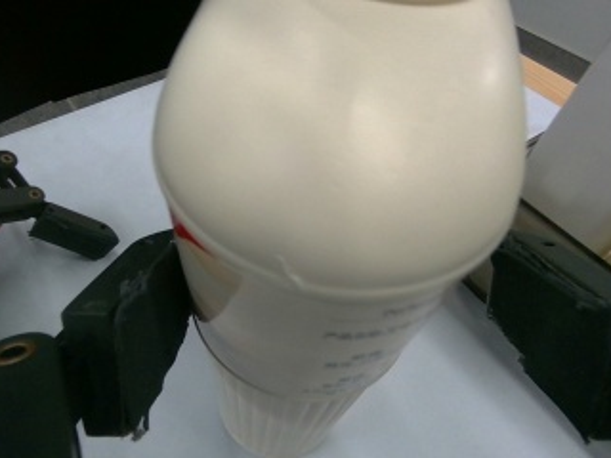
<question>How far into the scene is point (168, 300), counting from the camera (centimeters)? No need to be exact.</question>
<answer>Around 8cm</answer>
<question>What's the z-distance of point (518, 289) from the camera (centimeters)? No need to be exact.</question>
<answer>Around 8cm</answer>
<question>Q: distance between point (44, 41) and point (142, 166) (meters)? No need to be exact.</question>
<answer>Around 0.88m</answer>
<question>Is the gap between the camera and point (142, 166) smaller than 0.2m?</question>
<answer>Nope</answer>
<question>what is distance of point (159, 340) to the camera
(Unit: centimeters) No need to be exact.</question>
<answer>Around 8cm</answer>
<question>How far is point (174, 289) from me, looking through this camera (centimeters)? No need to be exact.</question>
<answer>Around 8cm</answer>
